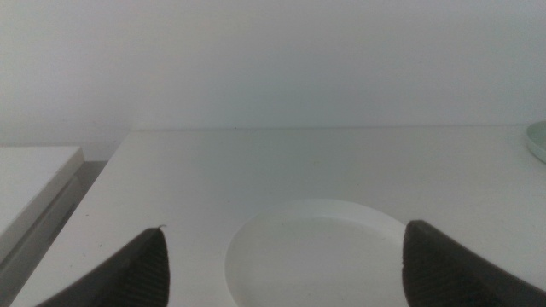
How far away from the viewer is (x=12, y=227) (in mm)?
424

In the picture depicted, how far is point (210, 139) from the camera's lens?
0.616m

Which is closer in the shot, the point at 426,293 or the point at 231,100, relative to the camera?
the point at 426,293

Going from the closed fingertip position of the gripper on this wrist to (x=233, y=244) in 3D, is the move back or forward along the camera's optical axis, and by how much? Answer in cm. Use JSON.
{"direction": "forward", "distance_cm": 25.2}

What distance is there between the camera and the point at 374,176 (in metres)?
0.516

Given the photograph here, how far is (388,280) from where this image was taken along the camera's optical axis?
1.144 ft

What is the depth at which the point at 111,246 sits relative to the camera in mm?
390

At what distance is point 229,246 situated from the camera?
36.5cm

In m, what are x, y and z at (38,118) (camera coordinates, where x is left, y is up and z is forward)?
(0.377, 0.058, 0.628)

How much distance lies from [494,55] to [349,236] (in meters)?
0.414

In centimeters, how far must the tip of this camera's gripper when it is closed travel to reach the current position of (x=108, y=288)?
5.3

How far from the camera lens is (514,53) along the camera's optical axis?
23.94 inches

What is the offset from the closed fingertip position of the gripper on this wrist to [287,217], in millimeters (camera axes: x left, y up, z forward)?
(-12, -38, 302)

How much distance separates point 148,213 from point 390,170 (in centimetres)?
31.6

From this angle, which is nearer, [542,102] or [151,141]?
[151,141]

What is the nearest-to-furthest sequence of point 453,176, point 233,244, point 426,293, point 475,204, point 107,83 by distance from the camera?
point 426,293, point 233,244, point 475,204, point 453,176, point 107,83

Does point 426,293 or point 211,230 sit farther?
point 211,230

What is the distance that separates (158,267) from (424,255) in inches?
2.89

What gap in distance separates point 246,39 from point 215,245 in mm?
325

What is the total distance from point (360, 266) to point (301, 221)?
0.274 ft

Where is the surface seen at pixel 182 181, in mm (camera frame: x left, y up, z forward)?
(116, -36, 502)

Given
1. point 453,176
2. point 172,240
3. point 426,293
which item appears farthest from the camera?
point 453,176

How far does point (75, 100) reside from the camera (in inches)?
24.27

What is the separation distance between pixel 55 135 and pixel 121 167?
19.2cm

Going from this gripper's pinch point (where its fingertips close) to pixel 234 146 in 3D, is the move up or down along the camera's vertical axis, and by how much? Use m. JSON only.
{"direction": "up", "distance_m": 0.043}

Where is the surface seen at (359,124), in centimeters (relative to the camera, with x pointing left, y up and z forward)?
(-14.7, 5.0, 65.4)

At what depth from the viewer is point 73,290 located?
0.083 m
